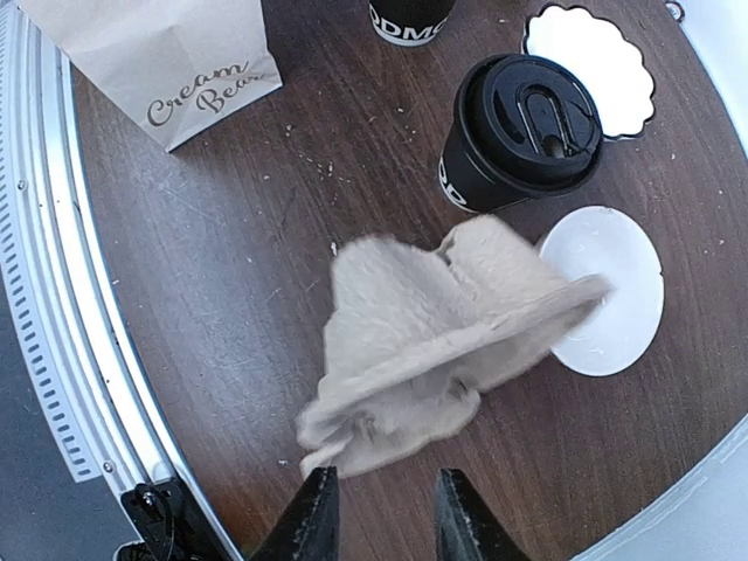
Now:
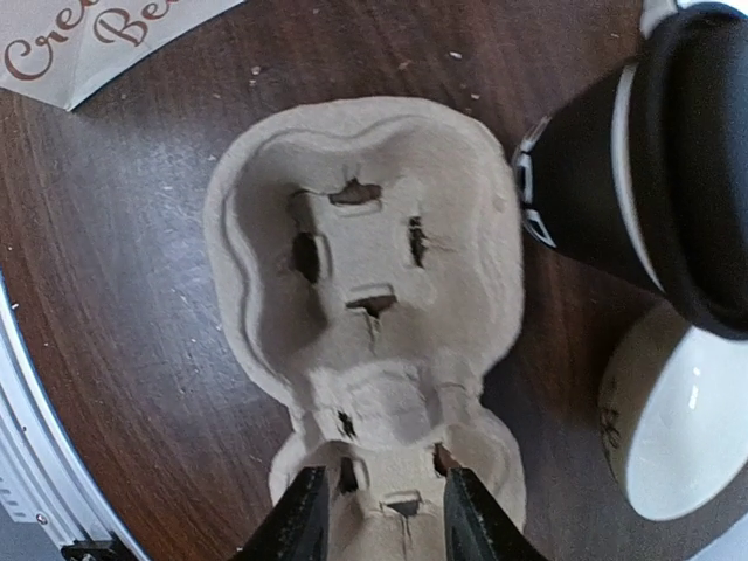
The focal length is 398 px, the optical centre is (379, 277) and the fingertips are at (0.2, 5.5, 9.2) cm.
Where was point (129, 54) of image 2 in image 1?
[211, 117]
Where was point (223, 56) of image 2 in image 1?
[269, 120]
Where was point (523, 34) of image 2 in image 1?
[439, 92]
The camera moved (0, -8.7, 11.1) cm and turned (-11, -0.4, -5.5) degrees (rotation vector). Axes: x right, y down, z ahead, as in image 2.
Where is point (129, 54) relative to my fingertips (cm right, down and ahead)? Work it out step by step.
Same point in image 1: (211, 117)
Lens distortion: too large to triangulate
Depth ~ 14.1 cm
Right of the camera ~ -11.9 cm
Down from the camera ~ -10.6 cm
Offset = (right, down, depth) - fingertips = (-11.9, -10.6, 14.1) - (0.2, 5.5, 9.2) = (-12.1, -16.1, 4.9) cm
Between the fingers? no
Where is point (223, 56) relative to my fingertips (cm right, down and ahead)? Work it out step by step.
Same point in image 1: (269, 120)
Lens distortion: too large to triangulate
Depth ~ 15.2 cm
Right of the camera ~ -7.1 cm
Down from the camera ~ -10.1 cm
Offset = (right, down, depth) - fingertips = (-7.1, -10.1, 15.2) - (0.2, 5.5, 9.2) = (-7.3, -15.6, 6.0) cm
Between the fingers? no
